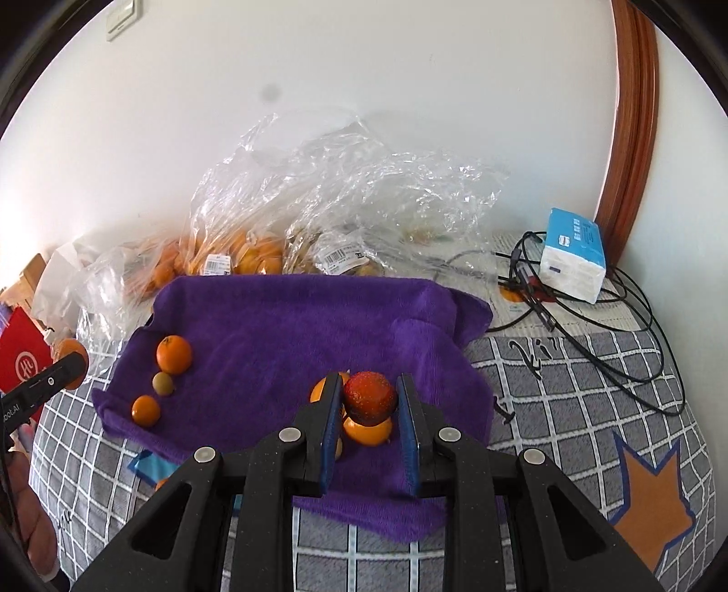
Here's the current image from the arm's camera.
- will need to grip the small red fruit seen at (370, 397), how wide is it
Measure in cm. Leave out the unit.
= 2.1
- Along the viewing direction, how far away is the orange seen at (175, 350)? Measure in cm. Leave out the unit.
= 23.2
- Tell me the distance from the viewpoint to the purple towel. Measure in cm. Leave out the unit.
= 27.4
